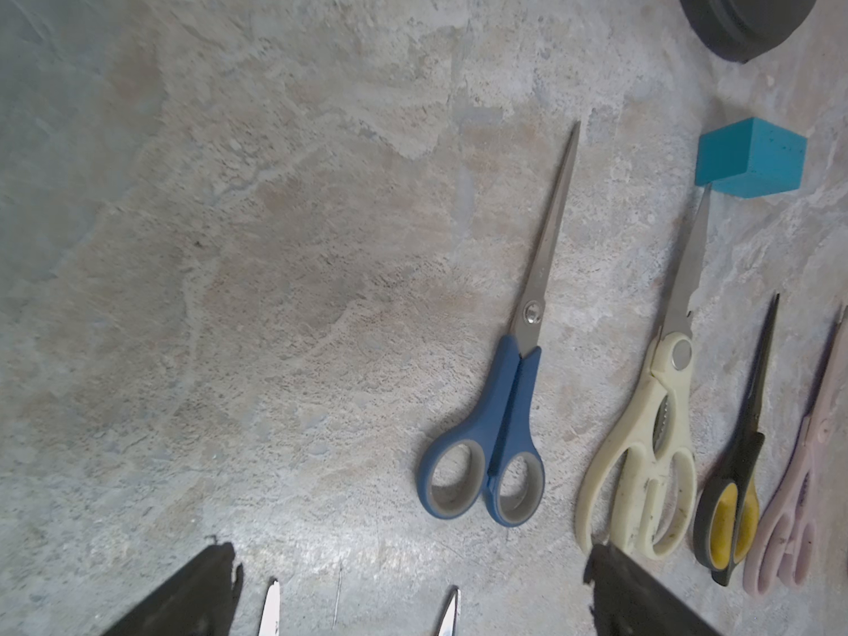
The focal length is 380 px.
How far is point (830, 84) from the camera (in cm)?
24.4
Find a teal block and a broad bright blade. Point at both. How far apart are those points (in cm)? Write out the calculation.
Teal block: at (752, 156), depth ≈ 18.4 cm
Broad bright blade: at (687, 278), depth ≈ 20.3 cm
Offset in the image plane ≈ 5.5 cm
Depth offset = 20.3 - 18.4 = 1.9 cm
Total distance = √(offset in the image plane² + depth offset²) = √(5.5² + 1.9²) = 5.8 cm
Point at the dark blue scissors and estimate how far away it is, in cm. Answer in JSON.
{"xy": [495, 432], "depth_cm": 16.3}
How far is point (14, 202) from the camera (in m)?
0.103
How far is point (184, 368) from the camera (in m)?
0.123
